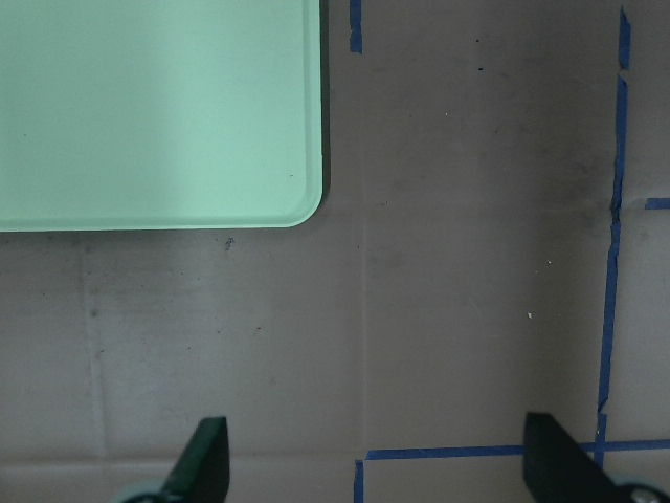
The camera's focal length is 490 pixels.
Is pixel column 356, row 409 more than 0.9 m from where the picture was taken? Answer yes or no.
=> no
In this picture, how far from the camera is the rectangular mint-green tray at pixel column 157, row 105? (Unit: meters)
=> about 0.417 m
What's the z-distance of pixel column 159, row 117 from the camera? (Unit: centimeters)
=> about 41.9 cm
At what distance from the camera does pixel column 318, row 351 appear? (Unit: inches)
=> about 17.9 in
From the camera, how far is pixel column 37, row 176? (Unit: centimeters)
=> about 42.0 cm
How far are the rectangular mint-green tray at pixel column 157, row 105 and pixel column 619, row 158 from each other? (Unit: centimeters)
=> about 41.3 cm
